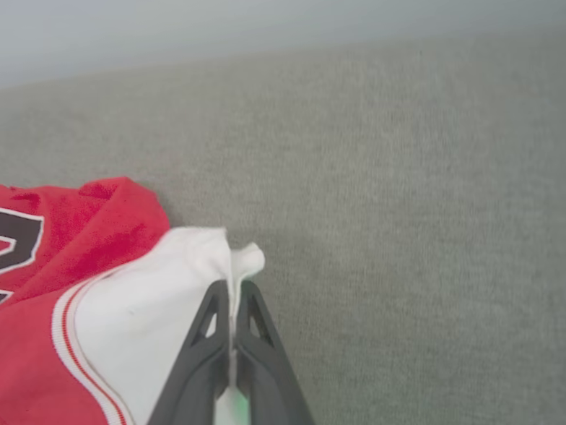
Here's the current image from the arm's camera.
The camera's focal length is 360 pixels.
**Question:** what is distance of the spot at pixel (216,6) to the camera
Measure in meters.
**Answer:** Its depth is about 0.432 m.

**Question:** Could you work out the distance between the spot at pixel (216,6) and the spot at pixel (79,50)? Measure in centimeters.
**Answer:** Approximately 22.7 cm.

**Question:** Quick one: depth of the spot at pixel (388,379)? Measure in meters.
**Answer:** It's about 0.182 m away.

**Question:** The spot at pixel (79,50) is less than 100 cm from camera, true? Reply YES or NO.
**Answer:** YES

